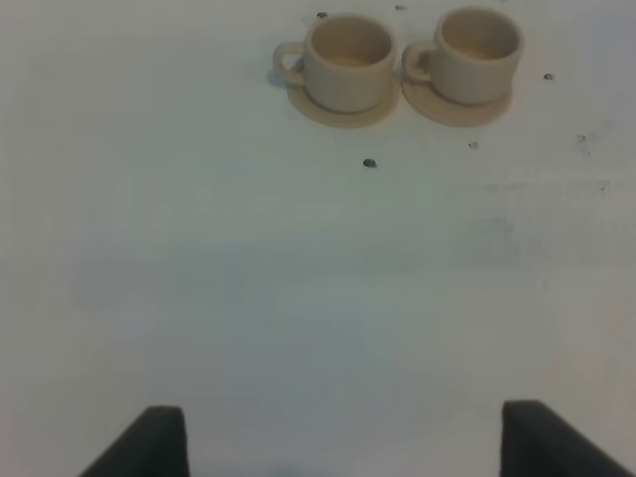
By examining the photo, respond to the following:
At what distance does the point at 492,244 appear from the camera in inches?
16.91

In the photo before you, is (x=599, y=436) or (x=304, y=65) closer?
(x=599, y=436)

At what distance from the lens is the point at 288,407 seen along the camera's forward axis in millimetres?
370

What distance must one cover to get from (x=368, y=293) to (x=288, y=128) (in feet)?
0.403

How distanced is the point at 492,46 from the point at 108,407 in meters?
0.310

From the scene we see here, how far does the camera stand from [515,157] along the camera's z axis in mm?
466

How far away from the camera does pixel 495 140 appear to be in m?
0.472

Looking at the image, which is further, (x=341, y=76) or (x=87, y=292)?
(x=341, y=76)

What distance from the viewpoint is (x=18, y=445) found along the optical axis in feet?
1.155

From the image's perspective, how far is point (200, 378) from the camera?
375 millimetres

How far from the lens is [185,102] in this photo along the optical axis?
1.550 ft

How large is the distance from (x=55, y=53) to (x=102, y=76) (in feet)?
0.121

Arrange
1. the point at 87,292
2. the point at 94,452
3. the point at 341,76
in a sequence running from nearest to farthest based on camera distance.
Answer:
the point at 94,452, the point at 87,292, the point at 341,76

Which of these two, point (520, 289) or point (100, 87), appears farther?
point (100, 87)

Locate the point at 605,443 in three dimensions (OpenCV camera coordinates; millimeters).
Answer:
(137, 98, 371)

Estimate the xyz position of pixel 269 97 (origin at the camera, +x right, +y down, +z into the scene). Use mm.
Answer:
(-30, -90, 480)

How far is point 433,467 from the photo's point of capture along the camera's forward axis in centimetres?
35.9

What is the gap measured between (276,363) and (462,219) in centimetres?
13.9

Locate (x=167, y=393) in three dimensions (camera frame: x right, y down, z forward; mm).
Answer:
(-73, 75, 369)

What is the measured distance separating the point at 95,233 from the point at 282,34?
0.191 meters

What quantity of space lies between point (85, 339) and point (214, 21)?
24.1 centimetres

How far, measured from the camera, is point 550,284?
41.8 cm

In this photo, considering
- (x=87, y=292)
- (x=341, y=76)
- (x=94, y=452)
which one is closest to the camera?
(x=94, y=452)
